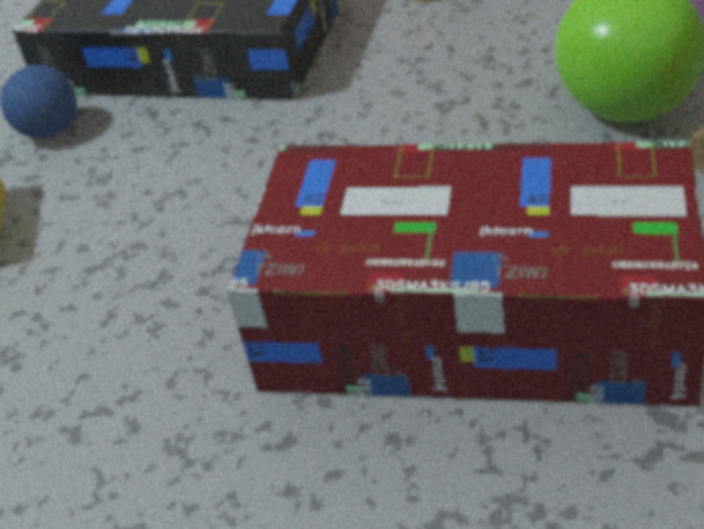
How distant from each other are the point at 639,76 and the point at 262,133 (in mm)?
213

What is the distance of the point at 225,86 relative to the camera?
2.001 ft

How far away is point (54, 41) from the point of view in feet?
2.03

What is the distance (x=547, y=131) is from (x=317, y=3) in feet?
0.58

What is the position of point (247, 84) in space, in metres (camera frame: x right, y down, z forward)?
(-0.061, -0.107, 0.605)

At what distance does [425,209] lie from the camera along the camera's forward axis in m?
0.42

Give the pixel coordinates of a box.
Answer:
(188,15)

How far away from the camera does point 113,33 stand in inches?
23.74

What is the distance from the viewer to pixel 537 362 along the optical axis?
399 mm

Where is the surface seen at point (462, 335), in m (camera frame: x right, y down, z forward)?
(0.043, 0.027, 0.396)

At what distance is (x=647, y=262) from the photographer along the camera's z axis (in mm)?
378

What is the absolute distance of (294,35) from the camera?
23.47 inches

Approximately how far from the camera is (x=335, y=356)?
0.42m
